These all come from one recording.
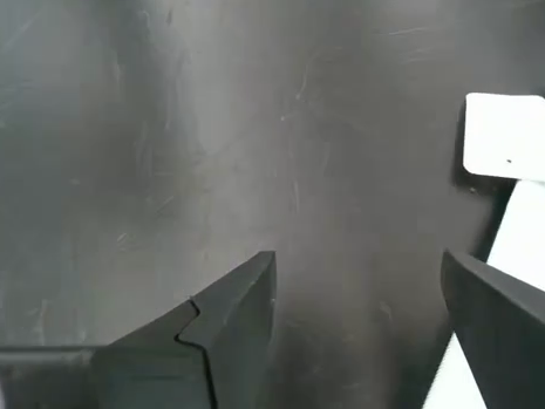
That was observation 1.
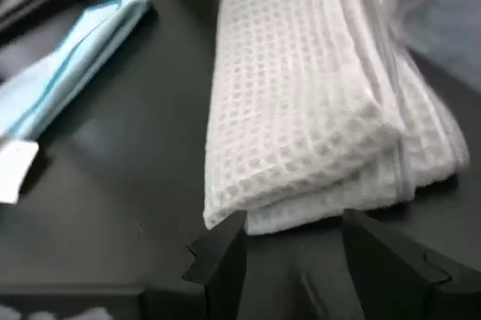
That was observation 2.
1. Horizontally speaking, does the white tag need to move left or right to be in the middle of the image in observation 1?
left
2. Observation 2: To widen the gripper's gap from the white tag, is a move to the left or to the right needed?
right
